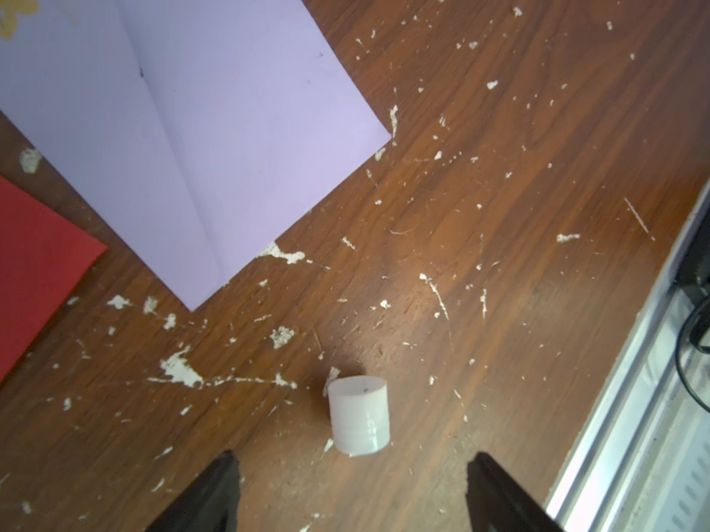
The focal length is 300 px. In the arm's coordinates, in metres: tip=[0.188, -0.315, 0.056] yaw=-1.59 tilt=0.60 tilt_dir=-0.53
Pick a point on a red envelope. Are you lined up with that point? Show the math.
Red envelope: at (9, 257)
Where the gripper would land if it went straight down: (335, 430)
Error right in the image ≈ -0.106 m
Error up in the image ≈ 0.062 m
Image right, in the arm's axes = (cos(yaw), sin(yaw)) = (cos(-1.59), sin(-1.59)) = (-0.019, -1.000)
Image up, in the arm's axes = (-sin(yaw), cos(yaw)) = (1.000, -0.019)
Move = error right * image right + error up * image up = -0.106 * (-0.019, -1.000) + 0.062 * (1.000, -0.019) = (0.064, 0.105) m
New position = tip + move = (0.188, -0.315) + (0.064, 0.105) = (0.252, -0.210) m
Length of the move = sqrt(0.064^2 + 0.105^2) = 0.123 m
Lined up (within 0.02 m)? 0.123 >= 0.02, so no
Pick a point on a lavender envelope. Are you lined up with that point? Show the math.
Lavender envelope: at (198, 172)
Where the gripper would land if it went straight down: (335, 430)
Error right in the image ≈ -0.051 m
Error up in the image ≈ 0.093 m
Image right, in the arm's axes = (cos(yaw), sin(yaw)) = (cos(-1.59), sin(-1.59)) = (-0.019, -1.000)
Image up, in the arm's axes = (-sin(yaw), cos(yaw)) = (1.000, -0.019)
Move = error right * image right + error up * image up = -0.051 * (-0.019, -1.000) + 0.093 * (1.000, -0.019) = (0.094, 0.049) m
New position = tip + move = (0.188, -0.315) + (0.094, 0.049) = (0.282, -0.266) m
Length of the move = sqrt(0.094^2 + 0.049^2) = 0.106 m
Lined up (within 0.02 m)? 0.106 >= 0.02, so no
